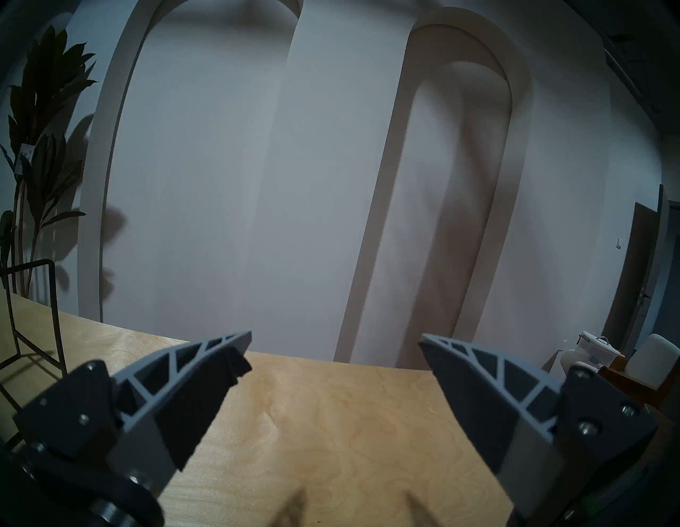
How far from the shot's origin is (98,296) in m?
1.189

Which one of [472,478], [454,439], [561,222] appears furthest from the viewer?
[561,222]

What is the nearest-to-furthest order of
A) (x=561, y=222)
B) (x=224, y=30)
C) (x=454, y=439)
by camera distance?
1. (x=454, y=439)
2. (x=224, y=30)
3. (x=561, y=222)

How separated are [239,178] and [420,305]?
4.053ft

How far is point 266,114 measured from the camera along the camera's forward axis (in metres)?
1.175

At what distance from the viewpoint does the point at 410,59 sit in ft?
4.050

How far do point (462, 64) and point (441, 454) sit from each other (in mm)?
1797

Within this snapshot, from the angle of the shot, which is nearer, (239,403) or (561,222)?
(239,403)

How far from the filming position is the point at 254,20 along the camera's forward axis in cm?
106.0

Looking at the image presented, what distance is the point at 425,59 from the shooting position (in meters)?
1.247

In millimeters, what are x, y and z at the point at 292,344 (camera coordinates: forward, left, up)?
(1261, 219, -402)

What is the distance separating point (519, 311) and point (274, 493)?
1.730 m

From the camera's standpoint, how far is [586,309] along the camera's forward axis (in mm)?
1869

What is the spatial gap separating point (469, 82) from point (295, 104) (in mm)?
1043

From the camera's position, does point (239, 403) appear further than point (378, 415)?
No

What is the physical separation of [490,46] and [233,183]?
5.471 ft

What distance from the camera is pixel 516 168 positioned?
1.315 m

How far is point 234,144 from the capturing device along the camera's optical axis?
1185mm

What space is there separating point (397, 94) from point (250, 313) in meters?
1.334

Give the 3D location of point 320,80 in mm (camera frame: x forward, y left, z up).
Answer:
(1024, 69, 775)

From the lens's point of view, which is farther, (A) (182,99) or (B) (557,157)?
(B) (557,157)

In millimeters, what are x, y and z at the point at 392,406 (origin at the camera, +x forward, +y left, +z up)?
(315, -71, -182)

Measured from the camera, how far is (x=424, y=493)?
0.652 ft
